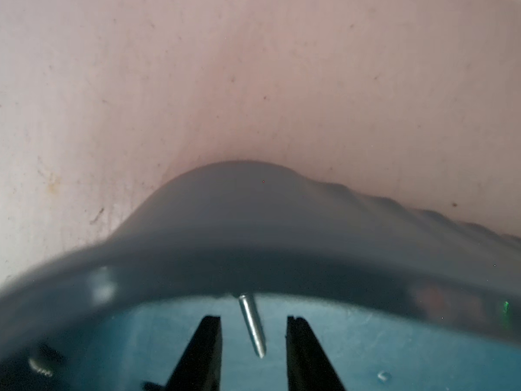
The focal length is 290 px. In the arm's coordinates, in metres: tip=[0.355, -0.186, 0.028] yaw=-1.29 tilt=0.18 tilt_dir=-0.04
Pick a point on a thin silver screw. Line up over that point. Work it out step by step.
Thin silver screw: at (252, 326)
Where the gripper would land: (248, 299)
Offset right in the picture ≈ 0.002 m
Offset up in the picture ≈ -0.012 m
Picture right, in the arm's axes = (cos(yaw), sin(yaw)) = (cos(-1.29), sin(-1.29)) = (0.277, -0.961)
Picture up, in the arm's axes = (-sin(yaw), cos(yaw)) = (0.961, 0.277)
Move = offset right × picture right + offset up × picture up = 0.002 × (0.277, -0.961) + (-0.012) × (0.961, 0.277) = (-0.011, -0.005) m
Target = tip + move = (0.355, -0.186) + (-0.011, -0.005) = (0.344, -0.191) m
Length of the move = √((-0.011)² + (-0.005)²) = 0.012 m
Lined up already (within 0.02 m)? 0.012 < 0.02, so yes
